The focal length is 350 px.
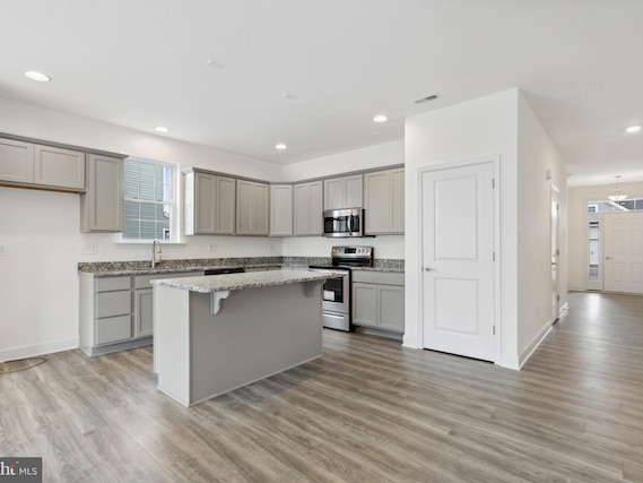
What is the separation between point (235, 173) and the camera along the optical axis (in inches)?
236

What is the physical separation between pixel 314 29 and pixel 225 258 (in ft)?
13.4

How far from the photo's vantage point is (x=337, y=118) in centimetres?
425

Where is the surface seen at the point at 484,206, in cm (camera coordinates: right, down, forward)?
(171, -37, 360)

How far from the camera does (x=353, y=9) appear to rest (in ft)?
7.44

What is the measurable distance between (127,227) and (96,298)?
116 centimetres

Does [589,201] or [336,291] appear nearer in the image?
[336,291]

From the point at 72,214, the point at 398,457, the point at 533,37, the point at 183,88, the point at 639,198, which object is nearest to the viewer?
the point at 398,457

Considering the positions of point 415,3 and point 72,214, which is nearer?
point 415,3

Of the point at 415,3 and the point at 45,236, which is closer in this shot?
the point at 415,3

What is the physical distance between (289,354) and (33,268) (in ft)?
10.0

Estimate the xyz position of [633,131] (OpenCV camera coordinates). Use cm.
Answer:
(423, -149, 463)

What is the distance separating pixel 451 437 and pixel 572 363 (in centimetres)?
221

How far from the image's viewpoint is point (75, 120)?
418 cm

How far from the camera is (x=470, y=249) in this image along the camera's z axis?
12.1 ft

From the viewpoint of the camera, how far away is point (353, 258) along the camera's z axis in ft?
18.1

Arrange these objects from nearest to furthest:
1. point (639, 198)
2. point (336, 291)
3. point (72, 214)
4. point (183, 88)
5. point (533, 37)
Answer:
point (533, 37)
point (183, 88)
point (72, 214)
point (336, 291)
point (639, 198)

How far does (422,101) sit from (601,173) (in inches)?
244

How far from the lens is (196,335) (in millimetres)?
2650

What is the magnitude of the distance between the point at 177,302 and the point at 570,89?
13.6 ft

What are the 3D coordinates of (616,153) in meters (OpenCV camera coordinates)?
(4.96, -1.48, 5.74)

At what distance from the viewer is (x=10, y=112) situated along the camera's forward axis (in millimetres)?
3750

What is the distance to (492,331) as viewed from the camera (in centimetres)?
352
